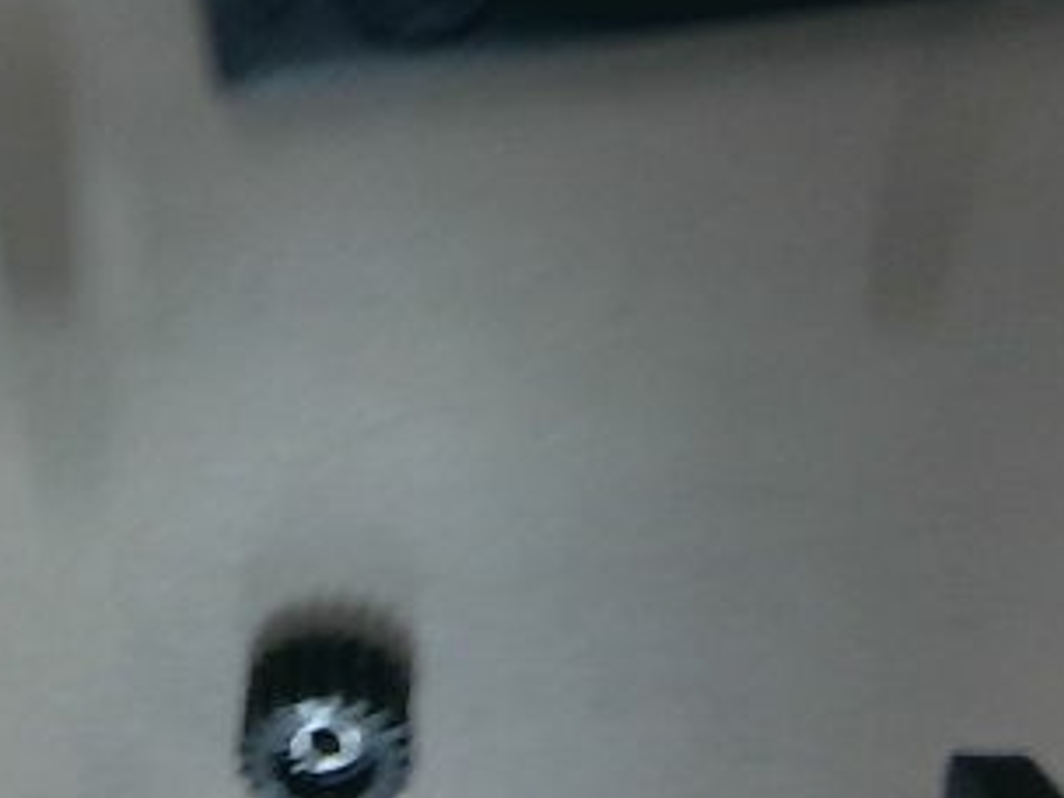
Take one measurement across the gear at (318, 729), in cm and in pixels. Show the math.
True span ~ 2.1 cm
Edge pixels: (243, 729), (411, 729)
Apparent span = 411 - 243 = 168 px
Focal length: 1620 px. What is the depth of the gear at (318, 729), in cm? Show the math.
Depth = focal length * true span / apparent span = 1620 * 2.1 / 168 = 20.2 cm
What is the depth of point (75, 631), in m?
0.204
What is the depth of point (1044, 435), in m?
0.186
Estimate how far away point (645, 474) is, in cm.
19.0
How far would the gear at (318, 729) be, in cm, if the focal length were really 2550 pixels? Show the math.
Depth = focal length * true span / apparent span = 2550 * 2.1 / 168 = 31.9 cm
